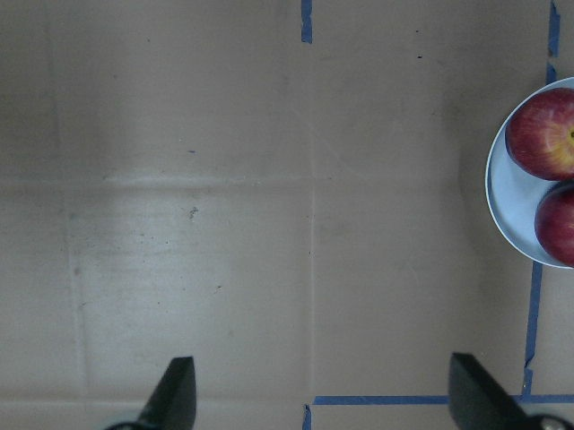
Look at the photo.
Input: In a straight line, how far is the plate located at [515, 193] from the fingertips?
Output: about 0.334 meters
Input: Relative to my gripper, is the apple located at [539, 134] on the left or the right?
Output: right
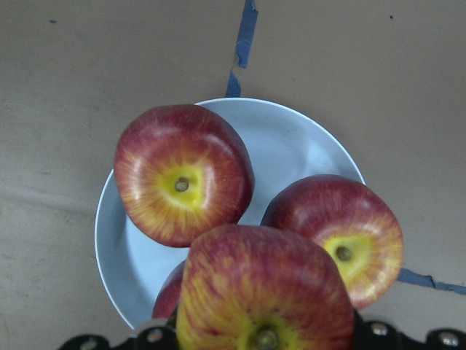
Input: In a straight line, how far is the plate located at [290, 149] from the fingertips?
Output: about 0.107 meters
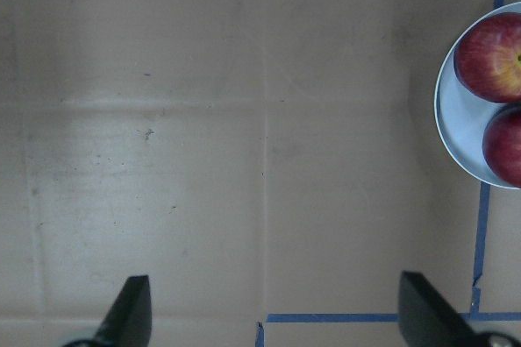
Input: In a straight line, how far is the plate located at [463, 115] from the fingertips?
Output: about 0.334 meters
